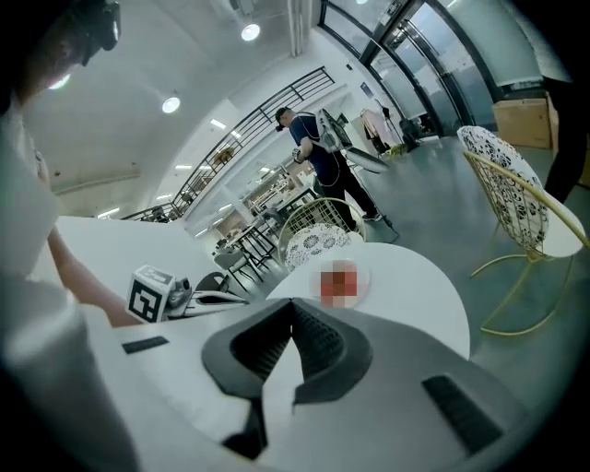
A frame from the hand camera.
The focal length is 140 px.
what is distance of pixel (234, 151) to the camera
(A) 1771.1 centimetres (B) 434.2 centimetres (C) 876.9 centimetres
(B)

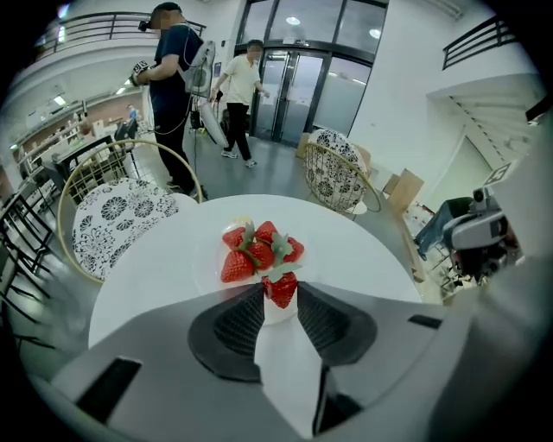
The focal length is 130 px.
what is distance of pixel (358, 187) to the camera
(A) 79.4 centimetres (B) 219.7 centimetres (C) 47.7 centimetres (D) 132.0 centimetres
(C)

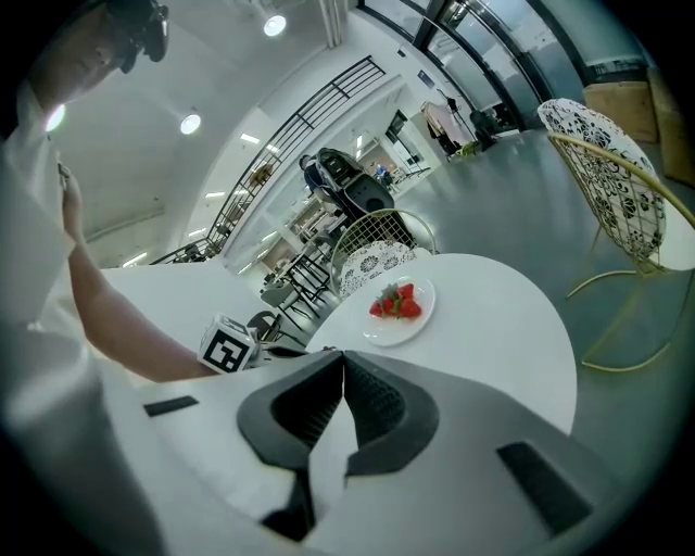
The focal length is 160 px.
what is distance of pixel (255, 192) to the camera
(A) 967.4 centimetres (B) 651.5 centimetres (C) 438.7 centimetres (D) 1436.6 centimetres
(C)

